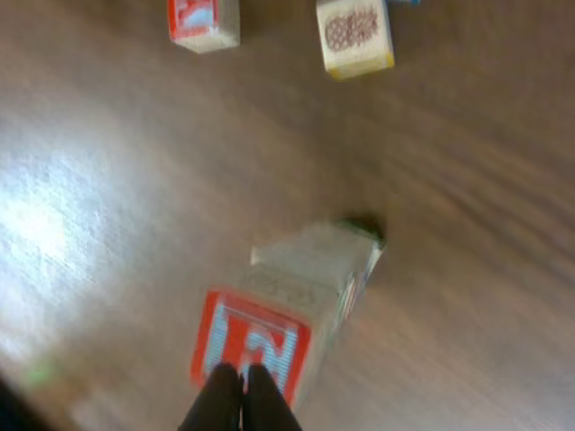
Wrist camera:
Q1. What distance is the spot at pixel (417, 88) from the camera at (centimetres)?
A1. 24.0 centimetres

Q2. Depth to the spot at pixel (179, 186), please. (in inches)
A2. 11.2 inches

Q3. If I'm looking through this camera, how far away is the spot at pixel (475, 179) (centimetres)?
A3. 23.6 centimetres

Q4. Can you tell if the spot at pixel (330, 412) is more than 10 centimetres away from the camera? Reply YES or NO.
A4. YES

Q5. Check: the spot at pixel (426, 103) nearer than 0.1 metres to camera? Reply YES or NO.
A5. NO

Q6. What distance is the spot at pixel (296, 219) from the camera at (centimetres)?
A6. 26.4 centimetres

